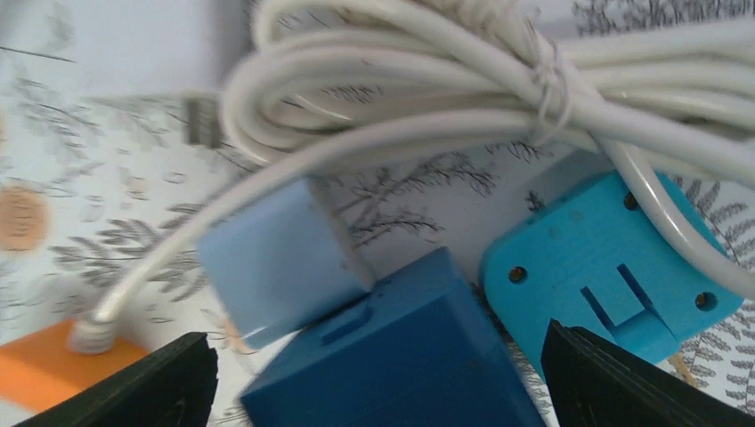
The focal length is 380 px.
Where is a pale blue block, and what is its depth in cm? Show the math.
Position in the image: (280, 262)
Edges: (252, 204), (313, 321)
Apparent size = sqrt((313 - 252)**2 + (321 - 204)**2) = 132 px
Real size ~ 4.0 cm
Distance = focal length * real size / apparent size = 380 * 4.0 / 132 = 11.5 cm
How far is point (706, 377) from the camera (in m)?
0.13
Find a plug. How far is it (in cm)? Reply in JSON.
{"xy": [392, 365], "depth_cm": 8.1}
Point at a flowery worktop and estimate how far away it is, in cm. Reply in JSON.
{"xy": [71, 160], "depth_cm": 15.1}
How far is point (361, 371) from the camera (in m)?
0.08
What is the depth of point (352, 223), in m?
0.14
